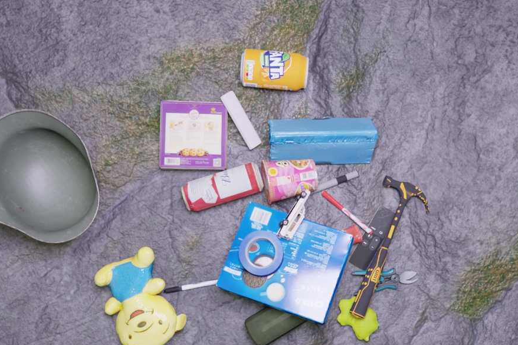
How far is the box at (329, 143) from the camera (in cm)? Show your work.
Endpoints: (269, 140), (376, 140)
True size ~ 23.6 cm
Apparent size = 376 - 269 = 107 px
Focal length ~ 540 px
Depth = focal length * true size / apparent size = 540 * 23.6 / 107 = 119.1 cm
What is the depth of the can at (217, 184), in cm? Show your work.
Endpoints: (183, 199), (261, 175)
True size ~ 17.5 cm
Apparent size = sqrt((261 - 183)**2 + (199 - 175)**2) = 82 px
Depth = focal length * true size / apparent size = 540 * 17.5 / 82 = 115.2 cm
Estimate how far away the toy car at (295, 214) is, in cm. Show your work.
Endpoints: (309, 190), (280, 238)
True size ~ 11.5 cm
Apparent size = sqrt((309 - 280)**2 + (238 - 190)**2) = 56 px
Depth = focal length * true size / apparent size = 540 * 11.5 / 56 = 110.9 cm
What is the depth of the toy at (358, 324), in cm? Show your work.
Endpoints: (339, 301), (377, 329)
True size ~ 10.3 cm
Apparent size = sqrt((377 - 339)**2 + (329 - 301)**2) = 47 px
Depth = focal length * true size / apparent size = 540 * 10.3 / 47 = 118.3 cm
